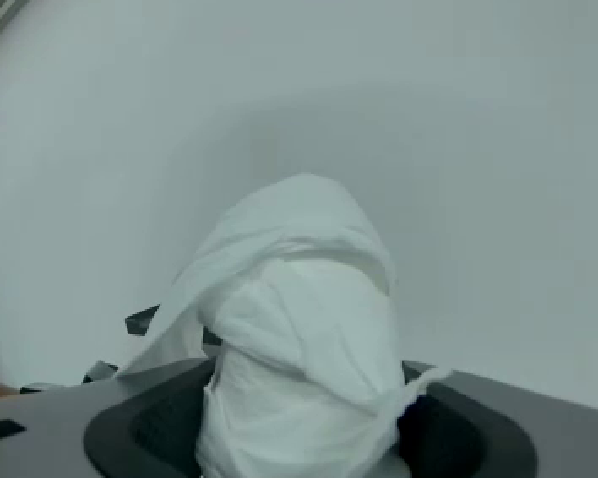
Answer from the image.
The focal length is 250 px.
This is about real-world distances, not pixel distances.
<question>How far off is the spot at pixel <374, 146> from the spot at pixel <141, 284>?</question>
<answer>448 millimeters.</answer>
<question>Tell me the distance from the viewpoint to the spot at pixel <374, 146>.</question>
<answer>341 millimeters.</answer>
<question>Range to the spot at pixel <147, 230>?</question>
<answer>407 millimeters.</answer>
<question>Is the spot at pixel <141, 284> nearer than 1000 millimeters to the camera or not? Return a boolean.</question>
<answer>True</answer>
<question>What's the camera depth reading for the spot at pixel <235, 97>?</question>
<answer>378 millimeters.</answer>
<question>Report the depth value at the spot at pixel <372, 103>.</question>
<answer>341 millimeters.</answer>
